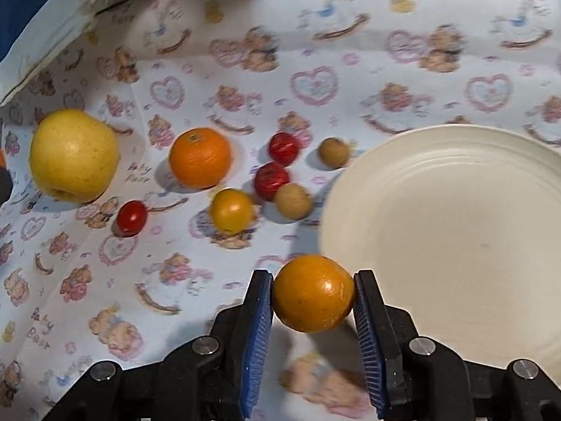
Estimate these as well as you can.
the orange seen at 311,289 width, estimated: 1 in
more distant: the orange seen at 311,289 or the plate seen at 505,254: The plate
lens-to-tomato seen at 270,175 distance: 9 in
